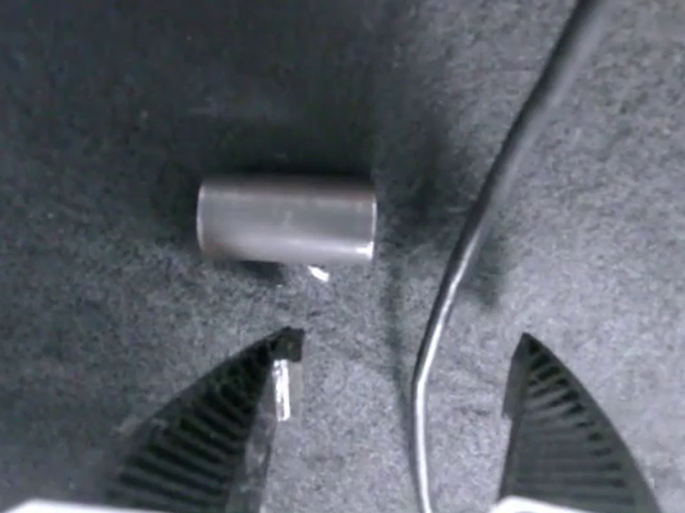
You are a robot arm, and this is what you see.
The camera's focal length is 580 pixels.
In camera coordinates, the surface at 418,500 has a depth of 18.2 centimetres.
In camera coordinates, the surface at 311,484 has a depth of 17.9 centimetres.
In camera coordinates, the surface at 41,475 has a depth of 17.9 centimetres.
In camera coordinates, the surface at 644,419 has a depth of 17.0 centimetres.
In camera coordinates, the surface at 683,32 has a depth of 12.9 centimetres.
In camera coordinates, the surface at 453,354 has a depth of 16.1 centimetres.
